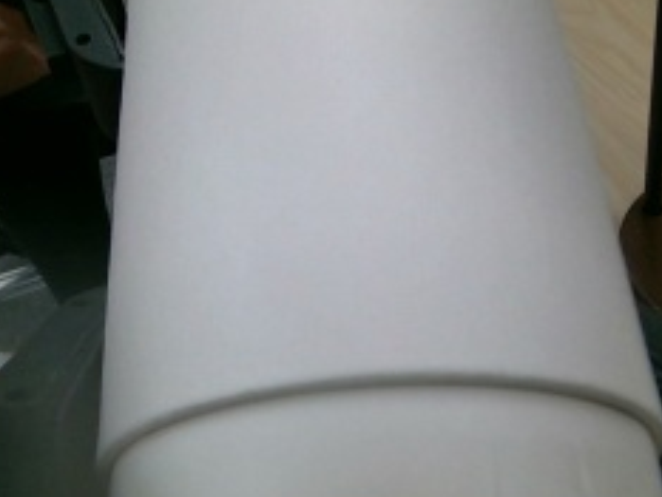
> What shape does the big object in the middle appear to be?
It looks like a cylinder with a rounded surface.
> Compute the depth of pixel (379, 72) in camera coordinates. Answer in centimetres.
~6.6 cm
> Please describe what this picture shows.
A close-up of a smooth, rounded white object with a curved edge or seam near the bottom, with dark items on the left and a pale wood-grained surface at the upper right.
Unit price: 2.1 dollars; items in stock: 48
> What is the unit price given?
The unit price is 2.1 dollars.
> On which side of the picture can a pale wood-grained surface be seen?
It can be seen on the right side, near the top.
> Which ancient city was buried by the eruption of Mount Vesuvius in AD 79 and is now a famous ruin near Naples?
Pompeii
